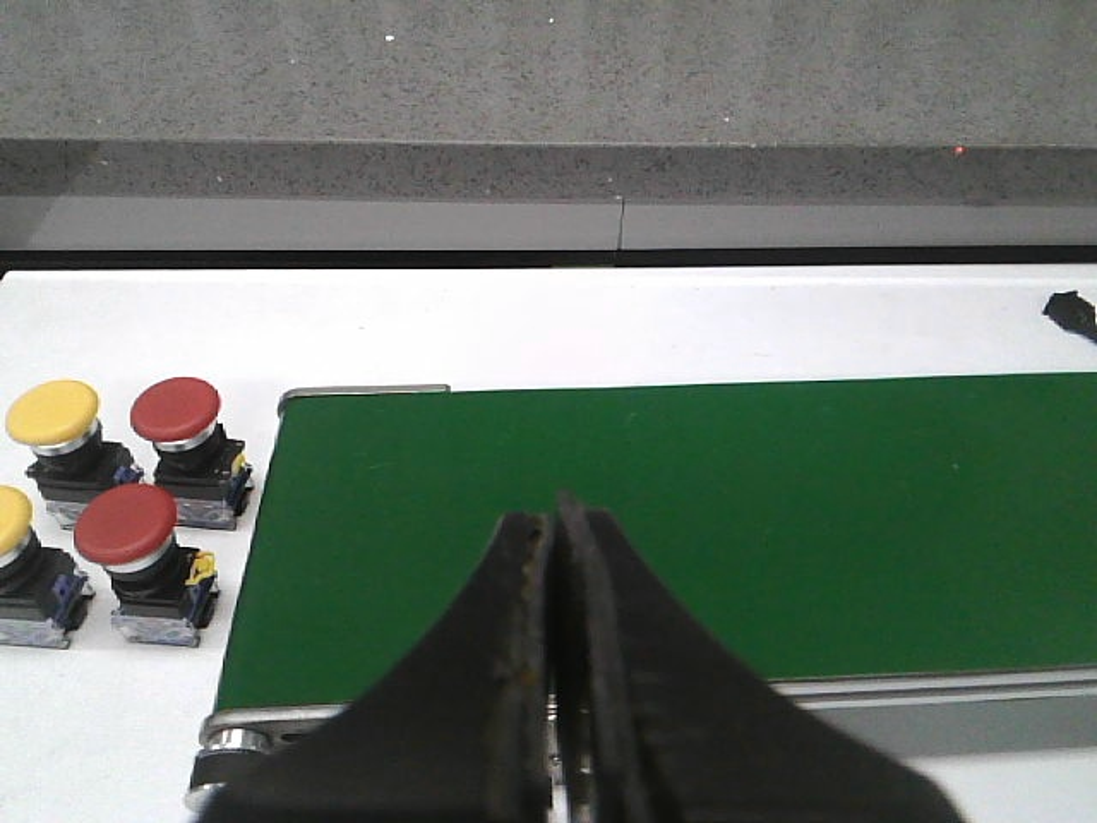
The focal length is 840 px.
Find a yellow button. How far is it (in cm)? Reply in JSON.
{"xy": [55, 412], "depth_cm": 37.5}
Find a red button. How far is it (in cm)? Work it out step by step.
Pixel: (173, 410)
Opposite edges: (132, 409), (218, 409)
Size in the image = 218 - 132 = 86 px
Physical size ~ 3.7 cm
Distance from the camera = focal length * physical size / size in the image = 840 * 3.7 / 86 = 36.1 cm
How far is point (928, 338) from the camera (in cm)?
53.7
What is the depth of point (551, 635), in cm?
10.9
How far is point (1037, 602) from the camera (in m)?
0.324
